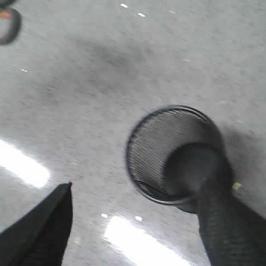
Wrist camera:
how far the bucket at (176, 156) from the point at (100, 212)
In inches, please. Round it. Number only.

5

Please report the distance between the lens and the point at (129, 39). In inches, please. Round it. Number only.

17

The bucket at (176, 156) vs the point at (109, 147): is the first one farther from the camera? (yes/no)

No.

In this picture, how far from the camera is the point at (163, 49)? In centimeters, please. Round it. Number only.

40

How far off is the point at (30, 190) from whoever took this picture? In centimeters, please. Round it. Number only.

41

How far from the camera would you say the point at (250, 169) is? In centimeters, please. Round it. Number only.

29

